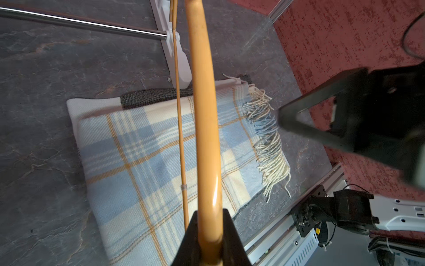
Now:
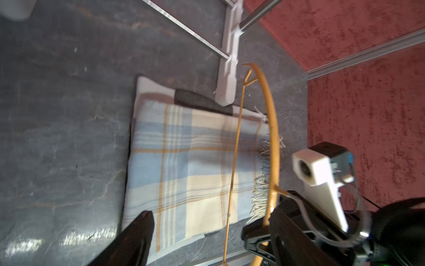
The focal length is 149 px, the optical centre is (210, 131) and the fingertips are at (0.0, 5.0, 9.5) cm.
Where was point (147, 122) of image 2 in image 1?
[91, 144]
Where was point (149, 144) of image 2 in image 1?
[104, 167]
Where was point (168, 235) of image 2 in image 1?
[174, 251]
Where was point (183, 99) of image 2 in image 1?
[132, 102]
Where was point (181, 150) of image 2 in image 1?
[151, 156]
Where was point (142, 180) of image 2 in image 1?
[113, 209]
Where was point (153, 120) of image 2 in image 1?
[97, 139]
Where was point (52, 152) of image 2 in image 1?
out of view
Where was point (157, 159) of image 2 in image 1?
[124, 179]
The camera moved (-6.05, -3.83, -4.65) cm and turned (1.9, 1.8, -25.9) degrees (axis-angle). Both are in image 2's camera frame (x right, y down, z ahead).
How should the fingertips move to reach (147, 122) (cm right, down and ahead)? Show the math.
Same point in image 1: (91, 144)
Lens distortion: small
With the camera's turn undone = (91, 144) rotated by (-1.9, -1.8, 25.9) degrees = (89, 94)
Disparity in x = 89 - 147 = -58 px
Pixels from centre = 89 - 210 = -121 px
Depth = (focal length * move right - pixels from centre * move ahead) / disparity = (149 * (-6.05) - (-121) * (-4.65)) / (-58) = (-901.45 - 562.65) / (-58) = -1464.1 / (-58) = 25.2 cm
Right of the camera = (x - centre x) * depth / focal length = (147 - 210) * 25.2 / 149 = -10.7 cm
Down from the camera = (y - centre y) * depth / focal length = (122 - 131) * 25.2 / 149 = -1.5 cm
From the fingertips = (right, down, depth) - fingertips = (-10.7, -1.5, 25.2) - (0.0, 5.0, 9.5) = (-10.7, -6.5, 15.7) cm
Between the fingers? no
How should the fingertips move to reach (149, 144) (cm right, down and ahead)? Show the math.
Same point in image 1: (104, 167)
Lens distortion: small
With the camera's turn undone = (104, 167) rotated by (-1.9, -1.8, 25.9) degrees = (90, 120)
Disparity in x = 90 - 149 = -59 px
Pixels from centre = 90 - 210 = -120 px
Depth = (focal length * move right - pixels from centre * move ahead) / disparity = (149 * (-6.05) - (-120) * (-4.65)) / (-59) = (-901.45 - 558) / (-59) = -1459.45 / (-59) = 24.7 cm
Right of the camera: about -10.3 cm
Down from the camera: about 2.0 cm
From the fingertips = (right, down, depth) - fingertips = (-10.3, 2.0, 24.7) - (0.0, 5.0, 9.5) = (-10.3, -3.0, 15.2) cm
Between the fingers? no
